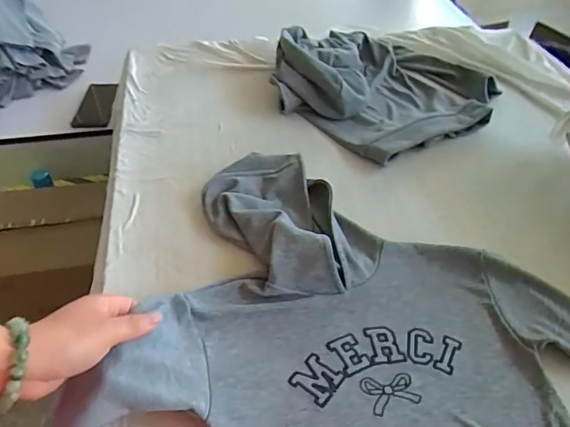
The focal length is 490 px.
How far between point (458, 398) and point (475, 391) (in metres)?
0.02

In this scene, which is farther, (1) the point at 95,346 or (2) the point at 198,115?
(2) the point at 198,115

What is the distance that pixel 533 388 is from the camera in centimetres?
52.3

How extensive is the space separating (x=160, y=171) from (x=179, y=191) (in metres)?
0.06

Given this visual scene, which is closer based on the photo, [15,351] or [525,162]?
[15,351]

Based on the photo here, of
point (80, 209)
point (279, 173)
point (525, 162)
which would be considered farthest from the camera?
point (80, 209)

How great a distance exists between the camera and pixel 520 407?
50.8 cm

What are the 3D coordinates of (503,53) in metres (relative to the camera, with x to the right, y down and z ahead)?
(0.497, -0.364, 1.111)

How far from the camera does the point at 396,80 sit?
1020 millimetres

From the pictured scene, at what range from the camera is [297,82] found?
93.8 cm

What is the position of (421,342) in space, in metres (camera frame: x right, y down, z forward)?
(0.156, 0.148, 0.555)

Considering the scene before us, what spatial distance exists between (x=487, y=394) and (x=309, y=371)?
190 mm

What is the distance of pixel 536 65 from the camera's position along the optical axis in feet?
3.54

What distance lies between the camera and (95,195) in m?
1.48

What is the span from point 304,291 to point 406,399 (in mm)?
164

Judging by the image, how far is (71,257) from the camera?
144.2cm

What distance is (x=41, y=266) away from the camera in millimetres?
1441

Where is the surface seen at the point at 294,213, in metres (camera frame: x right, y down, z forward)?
(0.013, -0.001, 0.684)

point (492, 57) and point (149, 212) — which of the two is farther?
point (492, 57)

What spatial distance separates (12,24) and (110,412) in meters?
1.04

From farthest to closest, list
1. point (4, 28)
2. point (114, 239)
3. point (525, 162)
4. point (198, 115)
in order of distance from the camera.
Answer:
point (4, 28) → point (198, 115) → point (525, 162) → point (114, 239)

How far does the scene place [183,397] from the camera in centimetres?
45.4

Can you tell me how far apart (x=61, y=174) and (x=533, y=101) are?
170.1 cm
